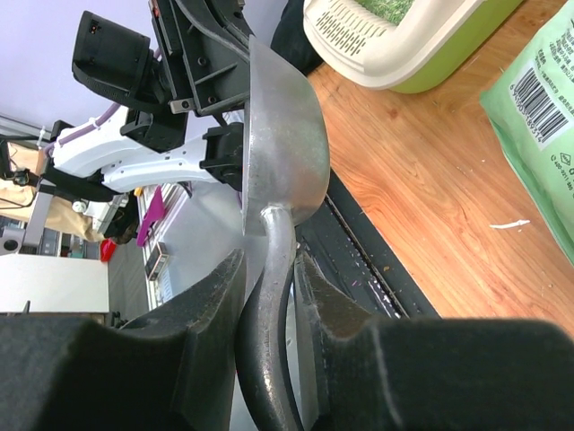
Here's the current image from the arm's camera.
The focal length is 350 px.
### Someone sees this photo reflected in a mirror. Which half, right or left, should they look at to find the part of the litter box @ 407,57?
A) right B) left
B

### If I poke the bag @ 529,105 on its right side, will it slide toward the centre of the photo?
A) yes B) no
A

